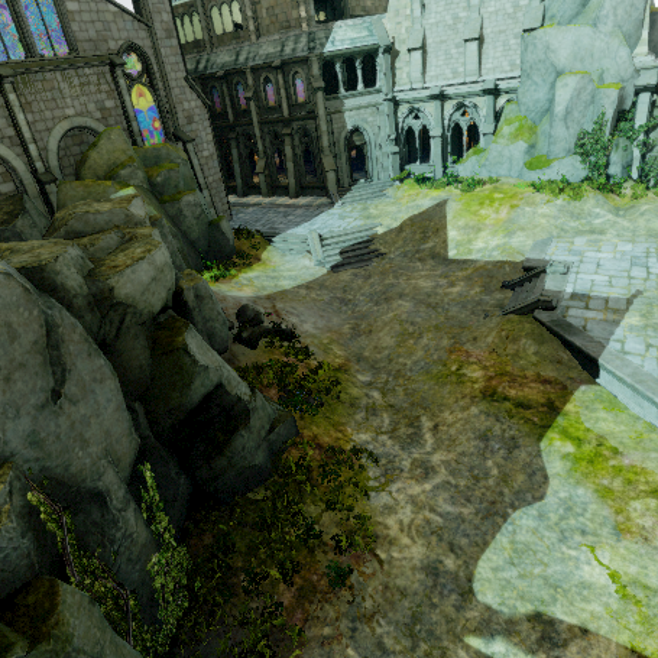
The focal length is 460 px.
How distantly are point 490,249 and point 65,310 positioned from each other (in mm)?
19111

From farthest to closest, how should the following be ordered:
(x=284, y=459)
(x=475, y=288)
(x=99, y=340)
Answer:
(x=475, y=288) → (x=284, y=459) → (x=99, y=340)

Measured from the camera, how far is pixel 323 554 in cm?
1107

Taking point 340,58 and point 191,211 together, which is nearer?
point 191,211

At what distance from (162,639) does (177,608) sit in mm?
561

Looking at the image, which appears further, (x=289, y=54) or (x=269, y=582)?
(x=289, y=54)

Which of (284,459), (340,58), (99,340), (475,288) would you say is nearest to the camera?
(99,340)

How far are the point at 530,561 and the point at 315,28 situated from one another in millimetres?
30214

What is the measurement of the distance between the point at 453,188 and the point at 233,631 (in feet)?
83.3

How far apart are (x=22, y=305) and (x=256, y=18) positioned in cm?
3045

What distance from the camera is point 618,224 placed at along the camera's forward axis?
21.7m

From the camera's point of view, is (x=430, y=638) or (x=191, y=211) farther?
(x=191, y=211)

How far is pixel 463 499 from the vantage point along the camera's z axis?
1202 cm

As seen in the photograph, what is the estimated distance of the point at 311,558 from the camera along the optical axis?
11027mm

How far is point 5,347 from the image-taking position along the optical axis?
22.5 feet

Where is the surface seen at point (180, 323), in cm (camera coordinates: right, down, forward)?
(-373, -18, 1137)

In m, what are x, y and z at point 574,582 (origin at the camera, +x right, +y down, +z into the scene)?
(4.87, 4.99, 9.99)

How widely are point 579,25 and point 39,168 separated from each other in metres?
27.0

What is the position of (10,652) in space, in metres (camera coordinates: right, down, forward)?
(-3.73, 3.75, 5.55)

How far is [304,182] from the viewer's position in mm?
32742

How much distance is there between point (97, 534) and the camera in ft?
27.4

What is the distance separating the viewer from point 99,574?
26.3 feet

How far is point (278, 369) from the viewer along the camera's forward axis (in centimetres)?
1604
